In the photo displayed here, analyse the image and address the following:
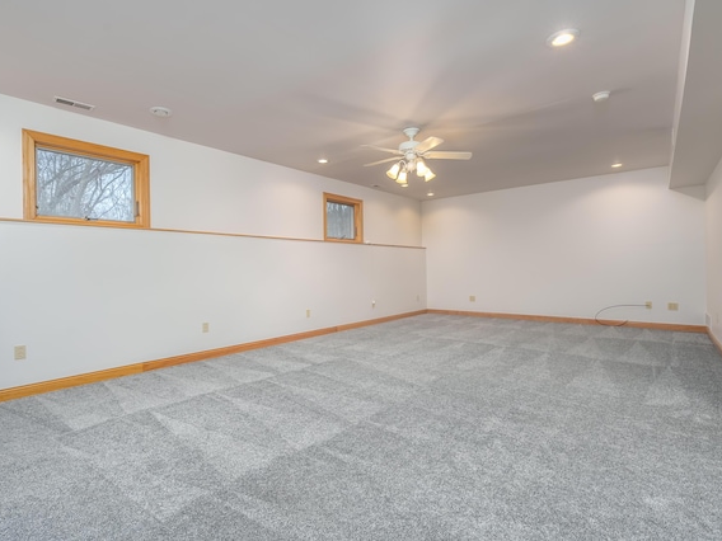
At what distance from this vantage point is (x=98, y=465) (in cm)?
191

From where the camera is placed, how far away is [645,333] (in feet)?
17.9

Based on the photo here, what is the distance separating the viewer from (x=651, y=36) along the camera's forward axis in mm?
2388

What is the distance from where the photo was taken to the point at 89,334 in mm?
3332

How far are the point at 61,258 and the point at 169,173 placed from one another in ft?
4.55

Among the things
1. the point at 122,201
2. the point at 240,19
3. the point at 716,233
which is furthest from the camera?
the point at 716,233

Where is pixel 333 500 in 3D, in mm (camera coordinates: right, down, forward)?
(-124, 1024, 1619)

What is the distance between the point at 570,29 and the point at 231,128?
304 centimetres

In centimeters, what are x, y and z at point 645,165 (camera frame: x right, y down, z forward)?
(424, -157, 566)

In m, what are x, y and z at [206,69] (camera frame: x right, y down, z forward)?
(-1.15, -1.49, 2.66)

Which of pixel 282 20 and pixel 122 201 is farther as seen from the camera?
pixel 122 201

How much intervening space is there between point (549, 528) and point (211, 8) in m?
3.00

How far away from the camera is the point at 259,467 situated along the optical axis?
6.20ft

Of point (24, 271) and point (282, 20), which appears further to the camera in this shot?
point (24, 271)

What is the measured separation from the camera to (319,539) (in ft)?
4.57

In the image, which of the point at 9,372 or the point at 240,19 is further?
the point at 9,372

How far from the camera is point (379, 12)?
6.86ft

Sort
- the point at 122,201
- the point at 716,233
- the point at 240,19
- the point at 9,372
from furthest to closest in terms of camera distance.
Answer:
the point at 716,233 > the point at 122,201 > the point at 9,372 > the point at 240,19

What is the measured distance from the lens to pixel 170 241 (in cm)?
396

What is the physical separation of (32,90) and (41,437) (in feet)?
8.82

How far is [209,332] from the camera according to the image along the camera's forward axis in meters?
4.28

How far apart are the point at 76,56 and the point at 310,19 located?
168cm

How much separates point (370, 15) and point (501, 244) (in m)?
5.81
